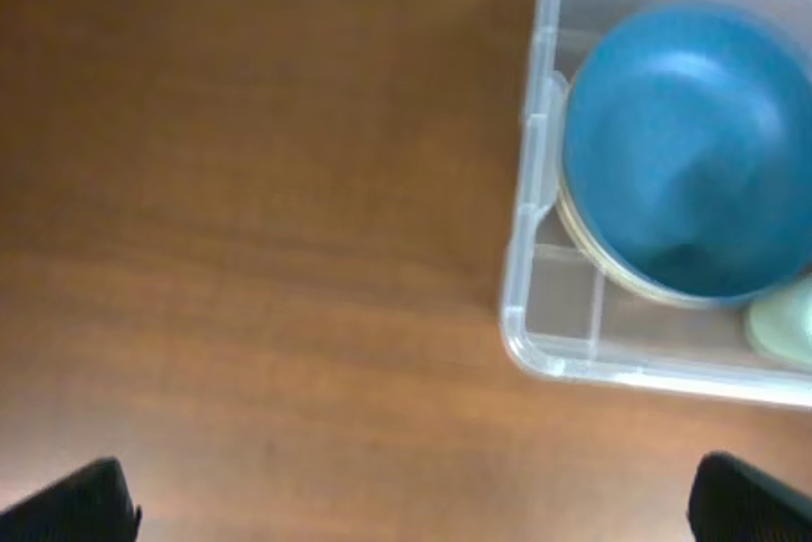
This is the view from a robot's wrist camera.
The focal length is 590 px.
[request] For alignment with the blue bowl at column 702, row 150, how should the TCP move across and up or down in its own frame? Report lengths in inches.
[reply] right: 8.4 inches / down: 1.3 inches
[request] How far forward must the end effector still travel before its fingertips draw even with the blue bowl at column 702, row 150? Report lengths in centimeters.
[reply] roughly 36.8 centimeters
